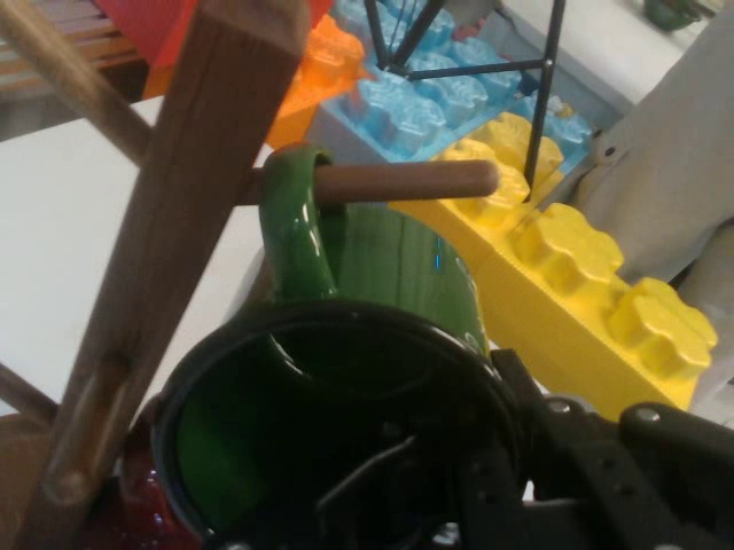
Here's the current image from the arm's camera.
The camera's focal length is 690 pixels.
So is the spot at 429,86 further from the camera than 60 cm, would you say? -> Yes
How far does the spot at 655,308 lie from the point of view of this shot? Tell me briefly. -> I'd estimate 87.9 cm.
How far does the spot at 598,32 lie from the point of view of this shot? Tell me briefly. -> Somewhere near 144.5 cm.
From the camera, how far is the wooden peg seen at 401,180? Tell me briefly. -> That's 16.4 cm.
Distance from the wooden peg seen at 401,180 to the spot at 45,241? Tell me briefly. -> Close to 37.5 cm.
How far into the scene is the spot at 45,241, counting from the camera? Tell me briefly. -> Depth: 46.5 cm.
